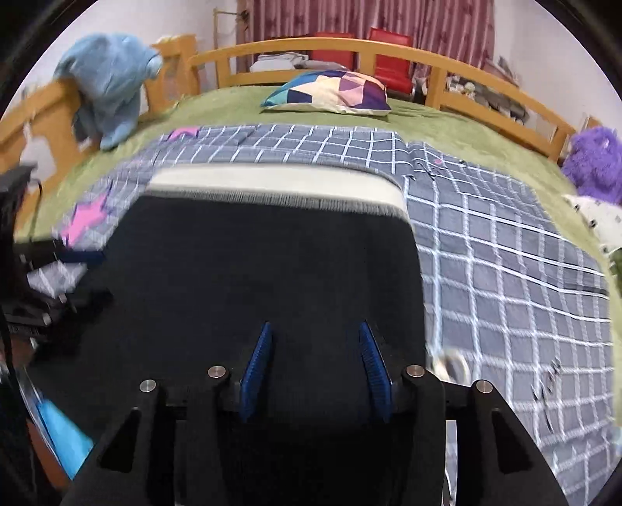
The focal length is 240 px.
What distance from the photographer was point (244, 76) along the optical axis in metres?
0.793

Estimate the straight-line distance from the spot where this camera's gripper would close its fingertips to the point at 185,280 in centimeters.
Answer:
9.3

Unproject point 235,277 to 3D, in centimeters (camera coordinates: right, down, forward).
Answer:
(-4.9, 0.7, 14.2)

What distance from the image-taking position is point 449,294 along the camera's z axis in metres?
0.200

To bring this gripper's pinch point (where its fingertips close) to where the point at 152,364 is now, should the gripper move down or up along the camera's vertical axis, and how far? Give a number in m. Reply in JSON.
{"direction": "down", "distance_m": 0.022}

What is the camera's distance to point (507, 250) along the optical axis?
0.227 m

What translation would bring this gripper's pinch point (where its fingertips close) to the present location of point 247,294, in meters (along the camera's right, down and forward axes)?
(-0.041, -0.019, 0.006)

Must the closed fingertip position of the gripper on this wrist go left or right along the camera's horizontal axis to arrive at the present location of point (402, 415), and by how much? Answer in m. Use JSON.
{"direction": "right", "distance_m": 0.026}

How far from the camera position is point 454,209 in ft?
0.856

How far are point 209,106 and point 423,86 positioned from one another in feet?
4.687

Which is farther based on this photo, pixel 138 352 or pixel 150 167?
pixel 150 167

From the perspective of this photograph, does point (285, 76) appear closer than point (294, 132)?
No

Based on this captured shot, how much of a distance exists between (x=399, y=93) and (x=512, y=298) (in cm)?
163.1

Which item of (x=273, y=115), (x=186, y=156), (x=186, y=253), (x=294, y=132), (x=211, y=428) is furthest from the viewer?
(x=273, y=115)

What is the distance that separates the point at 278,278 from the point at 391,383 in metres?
0.089

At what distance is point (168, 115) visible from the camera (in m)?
0.714

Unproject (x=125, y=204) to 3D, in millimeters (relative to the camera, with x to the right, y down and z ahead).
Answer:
(-311, -99, 292)

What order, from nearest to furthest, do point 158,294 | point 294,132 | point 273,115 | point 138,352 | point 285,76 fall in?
point 138,352 → point 158,294 → point 294,132 → point 273,115 → point 285,76

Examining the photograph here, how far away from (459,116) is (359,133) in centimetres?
58.6

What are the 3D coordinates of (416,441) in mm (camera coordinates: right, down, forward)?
(26, 45, 46)

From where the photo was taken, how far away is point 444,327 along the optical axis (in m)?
0.177

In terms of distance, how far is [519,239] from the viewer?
228 millimetres

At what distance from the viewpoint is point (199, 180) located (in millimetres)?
204

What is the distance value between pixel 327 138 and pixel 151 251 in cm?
37.7

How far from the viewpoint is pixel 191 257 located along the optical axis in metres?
0.155

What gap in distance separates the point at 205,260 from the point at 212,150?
290 mm

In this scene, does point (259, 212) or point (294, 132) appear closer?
point (259, 212)
